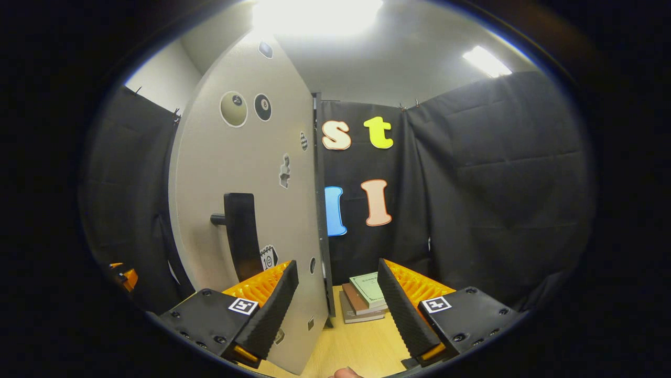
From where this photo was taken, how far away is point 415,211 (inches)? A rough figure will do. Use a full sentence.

Seen from the camera, point 415,211 lies at a depth of 36 inches.

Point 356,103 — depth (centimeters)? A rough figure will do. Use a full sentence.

Point 356,103 has a depth from the camera of 102 centimeters.

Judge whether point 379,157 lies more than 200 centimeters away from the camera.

no

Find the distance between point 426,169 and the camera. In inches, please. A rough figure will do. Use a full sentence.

The z-distance from the camera to point 426,169 is 35 inches.

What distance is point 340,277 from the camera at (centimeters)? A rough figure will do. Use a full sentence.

In this image, the depth of point 340,277 is roughly 85 centimeters.

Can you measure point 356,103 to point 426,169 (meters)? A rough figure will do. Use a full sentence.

The vector from point 356,103 to point 426,169 has a length of 0.70 meters.

